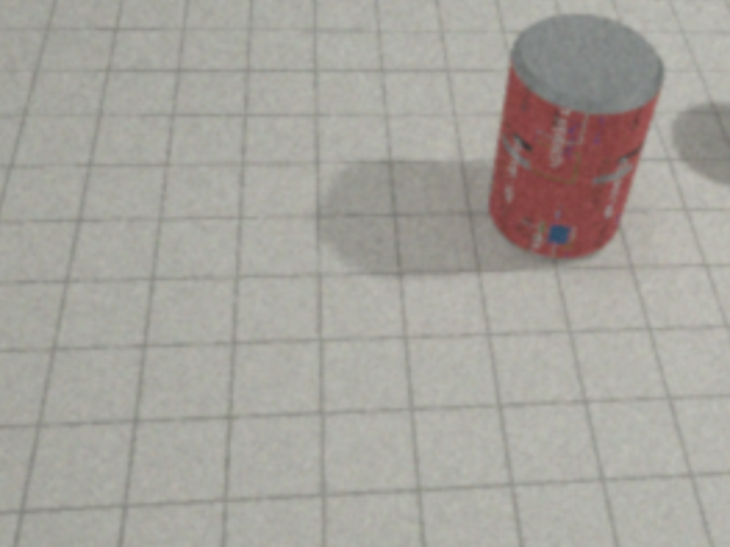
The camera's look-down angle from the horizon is 50°.
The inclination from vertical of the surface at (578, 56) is 90°.
